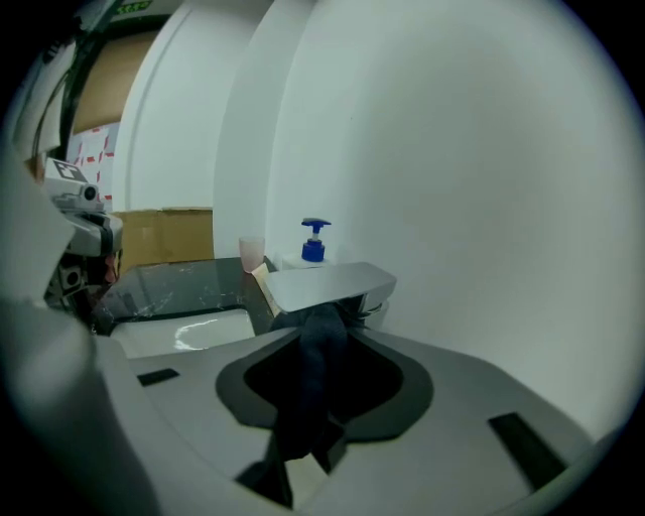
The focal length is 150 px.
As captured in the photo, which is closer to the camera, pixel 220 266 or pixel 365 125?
pixel 365 125

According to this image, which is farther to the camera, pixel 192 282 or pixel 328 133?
pixel 192 282

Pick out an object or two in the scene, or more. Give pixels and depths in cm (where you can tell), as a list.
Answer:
- dark cloth (305,398)
- faucet (325,283): 10.8 cm

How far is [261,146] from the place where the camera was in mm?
473

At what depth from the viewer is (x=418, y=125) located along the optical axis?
0.121 m

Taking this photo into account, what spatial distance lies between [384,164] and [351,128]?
101mm

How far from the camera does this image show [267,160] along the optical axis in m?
0.504

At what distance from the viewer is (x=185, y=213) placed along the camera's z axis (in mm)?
616

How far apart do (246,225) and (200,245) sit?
42.5cm

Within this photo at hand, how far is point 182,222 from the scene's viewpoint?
0.622 meters

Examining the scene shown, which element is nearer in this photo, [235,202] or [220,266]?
[220,266]

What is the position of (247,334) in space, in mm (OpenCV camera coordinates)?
(-143, 149, 249)

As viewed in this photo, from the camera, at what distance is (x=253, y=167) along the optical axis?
0.489m

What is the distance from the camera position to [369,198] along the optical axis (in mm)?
192

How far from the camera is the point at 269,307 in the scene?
0.308 metres

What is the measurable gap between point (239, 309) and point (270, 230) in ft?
1.063

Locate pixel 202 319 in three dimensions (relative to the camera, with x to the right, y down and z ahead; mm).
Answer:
(-245, 131, 245)

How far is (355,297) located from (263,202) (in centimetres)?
56.3
